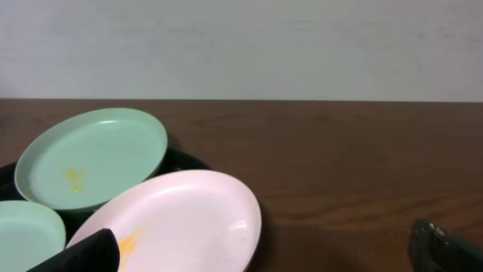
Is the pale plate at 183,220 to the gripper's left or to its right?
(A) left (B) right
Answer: (A) left
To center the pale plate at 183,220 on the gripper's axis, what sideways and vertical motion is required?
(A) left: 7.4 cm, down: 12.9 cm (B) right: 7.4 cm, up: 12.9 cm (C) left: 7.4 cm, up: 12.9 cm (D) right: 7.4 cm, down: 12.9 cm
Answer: (A) left: 7.4 cm, down: 12.9 cm
